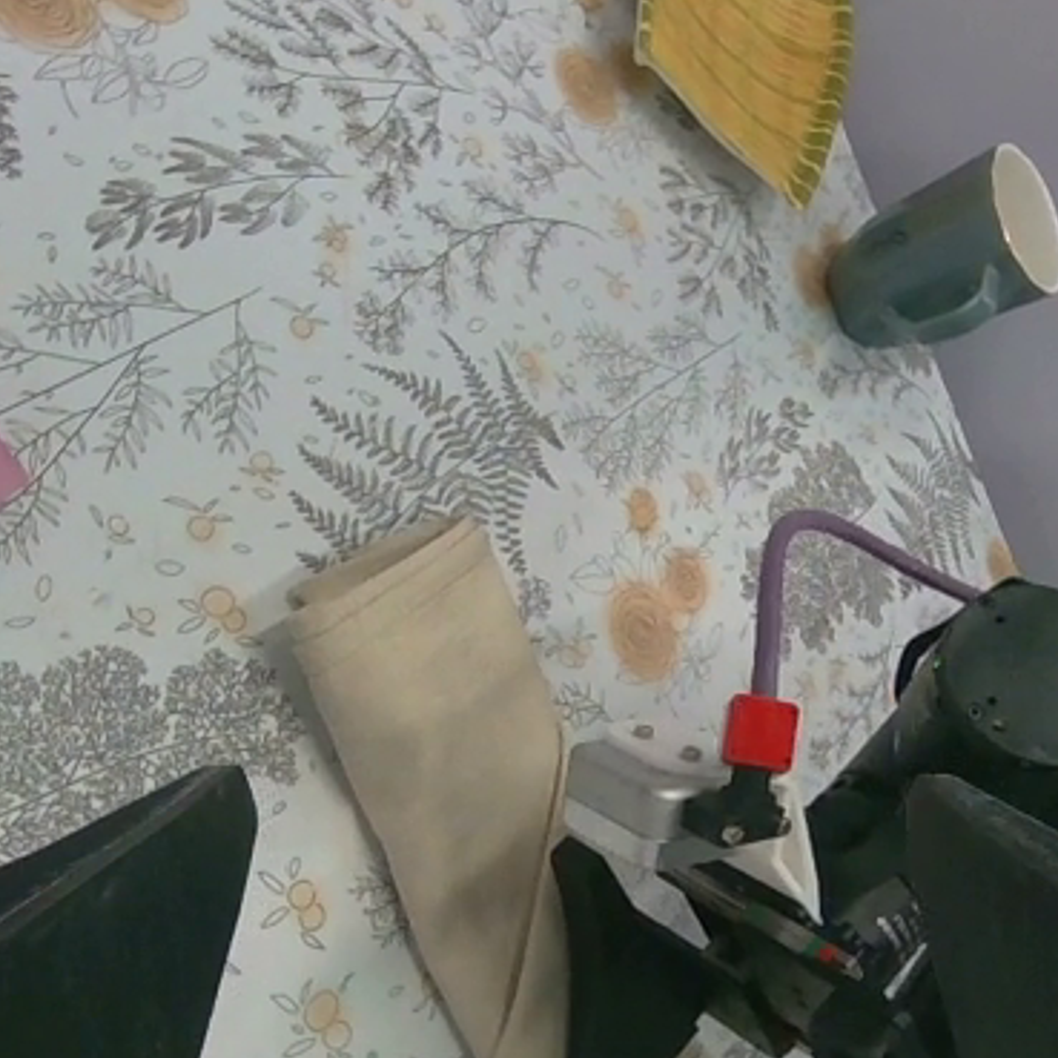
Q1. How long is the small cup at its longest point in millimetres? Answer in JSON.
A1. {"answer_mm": 128}

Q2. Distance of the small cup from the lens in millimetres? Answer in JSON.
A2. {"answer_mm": 577}

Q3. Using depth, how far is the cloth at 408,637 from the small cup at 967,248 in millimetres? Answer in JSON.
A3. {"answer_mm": 389}

